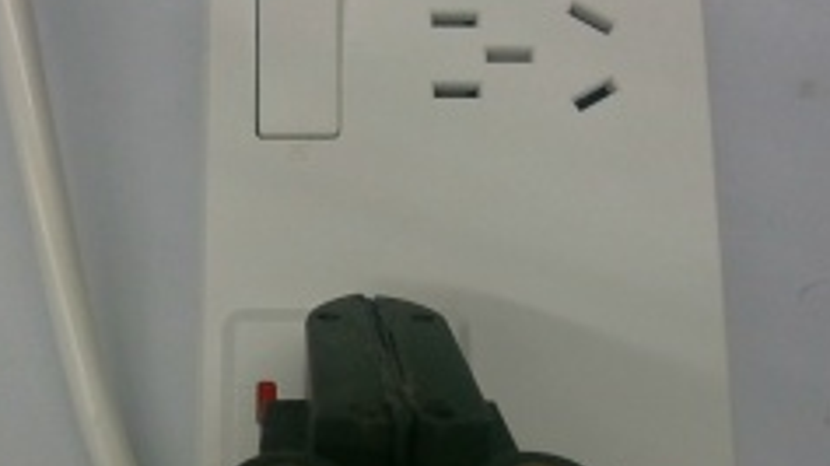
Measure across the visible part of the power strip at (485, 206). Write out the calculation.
Physical size ≈ 8.2 cm
Edge pixels: (208, 206), (716, 206)
Apparent size = 716 - 208 = 508 px
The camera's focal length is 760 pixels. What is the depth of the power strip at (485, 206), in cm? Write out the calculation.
Distance from the camera = focal length · physical size / apparent size = 760 · 8.2 / 508 = 12.3 cm
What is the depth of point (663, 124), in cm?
12.4
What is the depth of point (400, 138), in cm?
12.3
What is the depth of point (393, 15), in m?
0.126
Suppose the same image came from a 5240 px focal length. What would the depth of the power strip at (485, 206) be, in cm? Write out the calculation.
Distance from the camera = focal length · physical size / apparent size = 5240 · 8.2 / 508 = 84.6 cm
